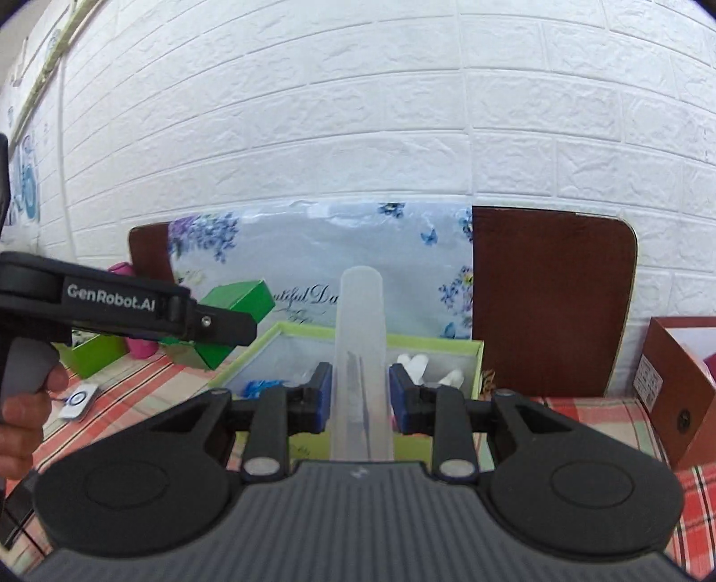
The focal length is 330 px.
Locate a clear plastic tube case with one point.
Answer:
[360, 349]

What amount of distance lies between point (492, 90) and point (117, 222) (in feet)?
2.421

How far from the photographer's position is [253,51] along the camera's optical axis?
1.209 feet

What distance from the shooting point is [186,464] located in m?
0.052

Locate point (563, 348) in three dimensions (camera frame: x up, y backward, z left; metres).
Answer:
(-0.072, -0.355, -0.255)

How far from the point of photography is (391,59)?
32.7 cm

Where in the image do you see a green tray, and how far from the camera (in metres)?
(92,354), 0.494 metres

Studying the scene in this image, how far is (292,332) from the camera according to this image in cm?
45.6

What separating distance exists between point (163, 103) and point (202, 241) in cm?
27.5

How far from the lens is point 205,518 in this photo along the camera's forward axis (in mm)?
40

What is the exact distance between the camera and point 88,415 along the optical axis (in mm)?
375

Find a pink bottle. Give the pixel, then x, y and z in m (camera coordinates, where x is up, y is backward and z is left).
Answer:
(134,347), at (-0.115, -0.557, 0.456)

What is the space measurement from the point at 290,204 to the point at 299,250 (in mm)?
64

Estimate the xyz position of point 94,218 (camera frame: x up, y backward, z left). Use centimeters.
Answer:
(17.7, -61.1, 65.0)

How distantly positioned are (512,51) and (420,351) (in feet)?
1.245

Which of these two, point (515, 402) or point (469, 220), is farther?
point (469, 220)

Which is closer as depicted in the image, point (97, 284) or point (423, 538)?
point (423, 538)

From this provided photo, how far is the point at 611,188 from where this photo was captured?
0.967 feet

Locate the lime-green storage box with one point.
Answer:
(475, 363)

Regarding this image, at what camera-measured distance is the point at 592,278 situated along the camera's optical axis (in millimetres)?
318

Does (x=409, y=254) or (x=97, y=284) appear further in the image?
(x=409, y=254)
